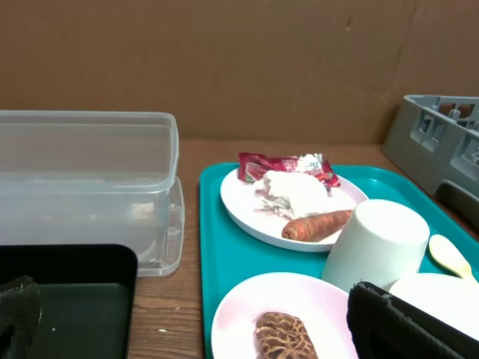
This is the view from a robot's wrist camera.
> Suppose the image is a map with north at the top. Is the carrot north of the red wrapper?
no
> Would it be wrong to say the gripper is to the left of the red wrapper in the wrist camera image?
no
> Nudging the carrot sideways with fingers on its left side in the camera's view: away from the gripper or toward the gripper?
away from the gripper
